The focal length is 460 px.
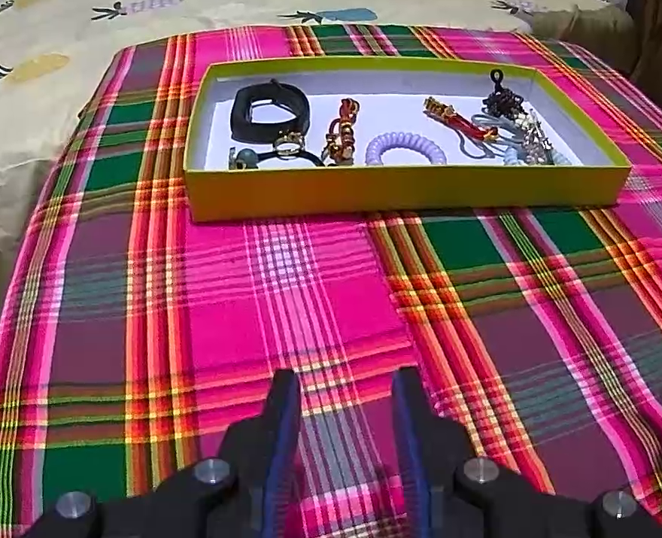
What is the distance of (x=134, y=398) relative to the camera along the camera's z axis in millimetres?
175

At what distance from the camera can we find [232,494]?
2.93 inches

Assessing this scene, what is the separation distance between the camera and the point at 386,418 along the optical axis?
176 millimetres

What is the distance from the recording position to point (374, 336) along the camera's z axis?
7.97 inches

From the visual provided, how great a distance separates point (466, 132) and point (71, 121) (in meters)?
0.435

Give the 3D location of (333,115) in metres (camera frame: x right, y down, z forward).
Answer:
(0.002, -0.113, 0.329)

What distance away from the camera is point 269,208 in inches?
9.56

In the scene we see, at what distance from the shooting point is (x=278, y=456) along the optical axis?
0.289ft

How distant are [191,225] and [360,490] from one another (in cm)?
16.3

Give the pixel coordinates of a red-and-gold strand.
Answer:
(451, 117)

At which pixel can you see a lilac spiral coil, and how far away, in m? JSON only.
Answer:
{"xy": [402, 149], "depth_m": 0.297}

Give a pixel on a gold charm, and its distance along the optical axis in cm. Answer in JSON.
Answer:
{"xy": [286, 145], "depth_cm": 29.5}

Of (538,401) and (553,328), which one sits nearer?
(538,401)

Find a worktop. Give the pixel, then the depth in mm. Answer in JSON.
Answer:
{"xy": [214, 303], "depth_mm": 211}

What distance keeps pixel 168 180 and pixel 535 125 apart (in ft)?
0.841

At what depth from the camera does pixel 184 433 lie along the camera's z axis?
6.59 inches

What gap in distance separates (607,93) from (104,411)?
0.526 meters

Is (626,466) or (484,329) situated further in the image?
(484,329)

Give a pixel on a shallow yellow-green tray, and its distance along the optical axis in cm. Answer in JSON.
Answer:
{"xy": [402, 198], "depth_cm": 24.9}

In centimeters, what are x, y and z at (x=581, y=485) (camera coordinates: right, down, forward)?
(10.0, 8.8, 15.2)

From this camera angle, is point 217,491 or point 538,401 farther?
point 538,401

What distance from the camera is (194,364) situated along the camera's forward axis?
189 mm

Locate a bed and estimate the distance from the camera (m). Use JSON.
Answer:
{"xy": [49, 46], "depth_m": 0.651}
